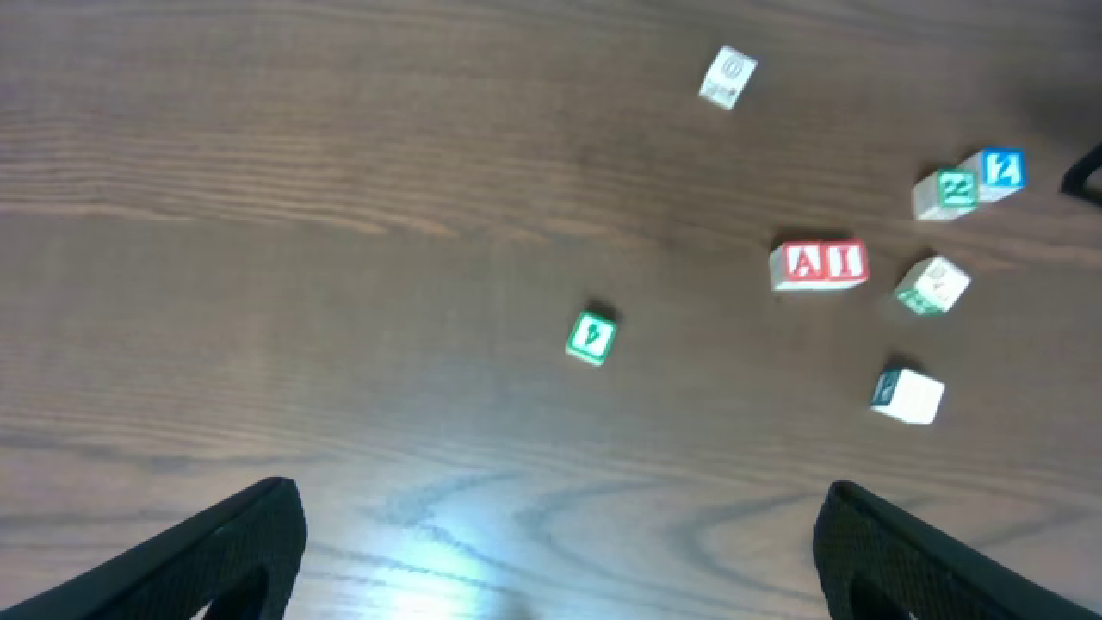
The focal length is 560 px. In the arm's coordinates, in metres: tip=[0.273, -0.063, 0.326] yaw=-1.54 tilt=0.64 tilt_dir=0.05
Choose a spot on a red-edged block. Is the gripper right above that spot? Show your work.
Red-edged block: at (813, 266)
Spot straight below the gripper: (559, 434)
Gap right in the image ≈ 0.185 m
Gap up in the image ≈ 0.123 m
Image right, in the arm's axes = (cos(yaw), sin(yaw)) = (cos(-1.54), sin(-1.54)) = (0.031, -1.000)
Image up, in the arm's axes = (-sin(yaw), cos(yaw)) = (1.000, 0.031)
Move = gap right · image right + gap up · image up = 0.185 · (0.031, -1.000) + 0.123 · (1.000, 0.031) = (0.129, -0.181) m
Goal = tip + move = (0.273, -0.063) + (0.129, -0.181) = (0.402, -0.244) m
Distance to move = √(0.129² + (-0.181)²) = 0.222 m
Lined up (within 0.02 m)? 0.222 ≥ 0.02, so no
